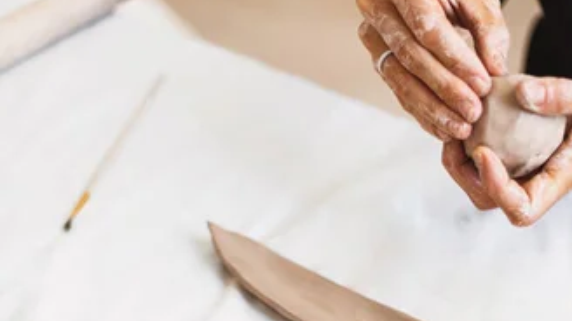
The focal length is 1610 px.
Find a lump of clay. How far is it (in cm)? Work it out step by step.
Position in the image: (515, 129)
Edges: (485, 98), (544, 161)
Size in pixels = sqrt((544 - 485)**2 + (161 - 98)**2) = 86 px
True size ~ 5.4 cm
Depth = focal length * true size / size in pixels = 1610 * 5.4 / 86 = 101.1 cm
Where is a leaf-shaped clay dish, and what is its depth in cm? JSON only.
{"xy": [333, 307], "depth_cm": 101.2}
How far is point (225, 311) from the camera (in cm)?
101.1
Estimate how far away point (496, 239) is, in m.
1.082
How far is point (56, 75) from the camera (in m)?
1.225
